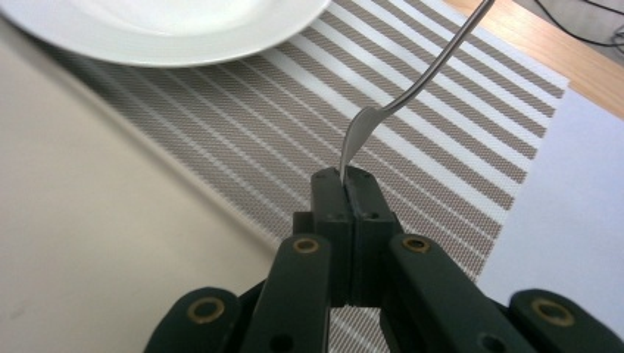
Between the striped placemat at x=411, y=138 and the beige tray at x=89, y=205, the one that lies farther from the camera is the striped placemat.
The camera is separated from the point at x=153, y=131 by 0.178 m.
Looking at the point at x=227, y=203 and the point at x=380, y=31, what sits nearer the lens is the point at x=227, y=203.
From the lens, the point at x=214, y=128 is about 0.185 m away.
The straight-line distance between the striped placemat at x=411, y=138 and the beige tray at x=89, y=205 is 0.184 m.
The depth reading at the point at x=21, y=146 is 0.162 m.
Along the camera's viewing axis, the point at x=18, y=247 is 0.145 m out.
